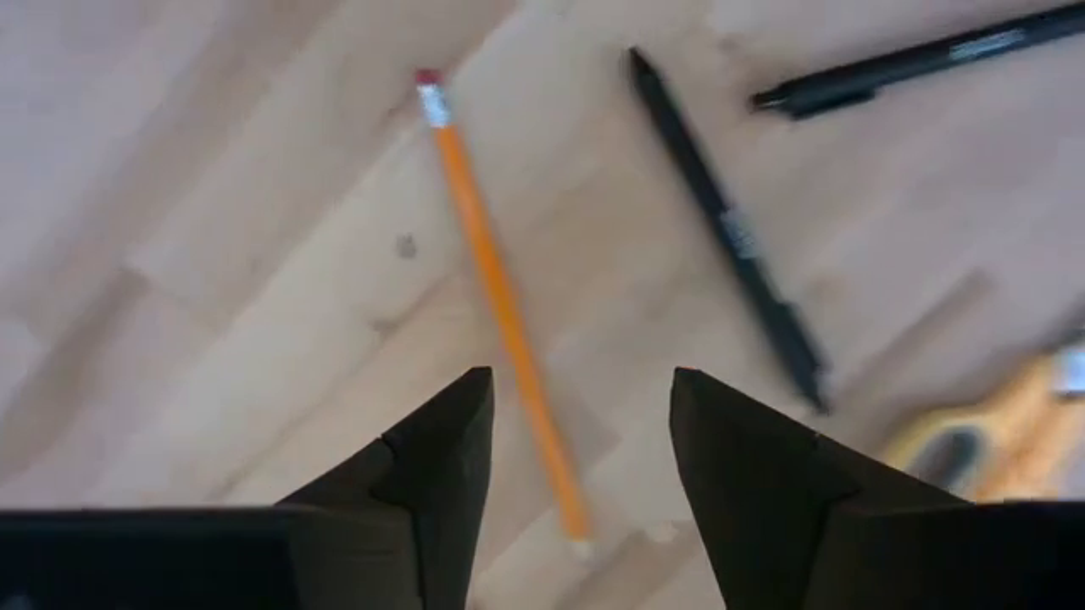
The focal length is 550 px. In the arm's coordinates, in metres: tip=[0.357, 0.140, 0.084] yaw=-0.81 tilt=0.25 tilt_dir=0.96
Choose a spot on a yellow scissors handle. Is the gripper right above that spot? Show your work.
Yellow scissors handle: pixel (1001, 427)
Spot straight below the gripper: (582, 321)
Error right in the image ≈ 0.150 m
Error up in the image ≈ -0.038 m
Image right, in the arm's axes = (cos(yaw), sin(yaw)) = (cos(-0.81), sin(-0.81)) = (0.689, -0.724)
Image up, in the arm's axes = (-sin(yaw), cos(yaw)) = (0.724, 0.689)
Move = error right × image right + error up × image up = 0.150 × (0.689, -0.724) + (-0.038) × (0.724, 0.689) = (0.076, -0.135) m
New position = tip + move = (0.357, 0.140) + (0.076, -0.135) = (0.433, 0.005) m
Length of the move = √(0.076² + (-0.135)²) = 0.155 m
Lined up (within 0.02 m)? 0.155 ≥ 0.02, so no
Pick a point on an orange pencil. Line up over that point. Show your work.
Orange pencil: pixel (502, 309)
Spot straight below the gripper: (582, 321)
Error right in the image ≈ -0.029 m
Error up in the image ≈ 0.004 m
Image right, in the arm's axes = (cos(yaw), sin(yaw)) = (cos(-0.81), sin(-0.81)) = (0.689, -0.724)
Image up, in the arm's axes = (-sin(yaw), cos(yaw)) = (0.724, 0.689)
Move = error right × image right + error up × image up = -0.029 × (0.689, -0.724) + 0.004 × (0.724, 0.689) = (-0.017, 0.024) m
New position = tip + move = (0.357, 0.140) + (-0.017, 0.024) = (0.340, 0.164) m
Length of the move = √((-0.017)² + 0.024²) = 0.029 m
Lined up before the move (within 0.02 m)? 0.029 ≥ 0.02, so no
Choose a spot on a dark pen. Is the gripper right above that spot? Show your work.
Dark pen: pixel (729, 224)
Spot straight below the gripper: (582, 321)
Error right in the image ≈ 0.049 m
Error up in the image ≈ 0.034 m
Image right, in the arm's axes = (cos(yaw), sin(yaw)) = (cos(-0.81), sin(-0.81)) = (0.689, -0.724)
Image up, in the arm's axes = (-sin(yaw), cos(yaw)) = (0.724, 0.689)
Move = error right × image right + error up × image up = 0.049 × (0.689, -0.724) + 0.034 × (0.724, 0.689) = (0.058, -0.012) m
New position = tip + move = (0.357, 0.140) + (0.058, -0.012) = (0.415, 0.128) m
Length of the move = √(0.058² + (-0.012)²) = 0.059 m
Lined up (within 0.02 m)? 0.059 ≥ 0.02, so no
